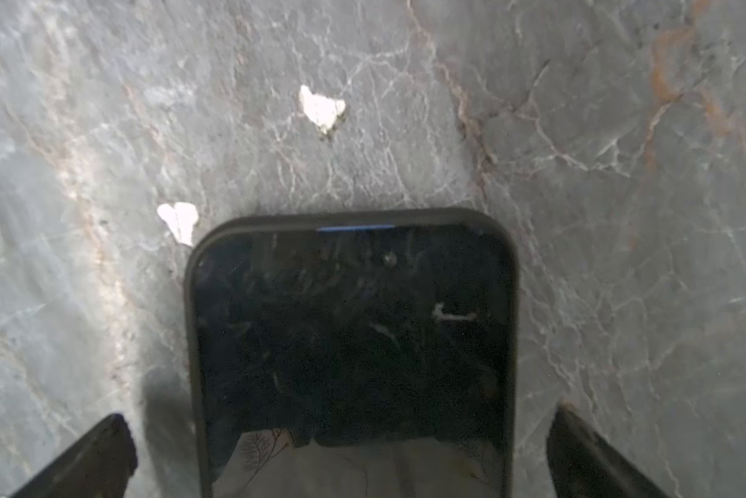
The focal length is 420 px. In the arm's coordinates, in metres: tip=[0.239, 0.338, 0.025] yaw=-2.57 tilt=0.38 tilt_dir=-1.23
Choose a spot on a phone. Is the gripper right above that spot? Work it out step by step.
Phone: pixel (351, 319)
Going straight down, the gripper lands at: (331, 434)
Offset right in the picture ≈ 0.004 m
Offset up in the picture ≈ 0.027 m
Picture right, in the arm's axes = (cos(yaw), sin(yaw)) = (cos(-2.57), sin(-2.57)) = (-0.841, -0.541)
Picture up, in the arm's axes = (-sin(yaw), cos(yaw)) = (0.541, -0.841)
Move = offset right × picture right + offset up × picture up = 0.004 × (-0.841, -0.541) + 0.027 × (0.541, -0.841) = (0.011, -0.025) m
New position = tip + move = (0.239, 0.338) + (0.011, -0.025) = (0.250, 0.313) m
Distance to move = √(0.011² + (-0.025)²) = 0.027 m
Lined up (within 0.02 m)? 0.027 ≥ 0.02, so no
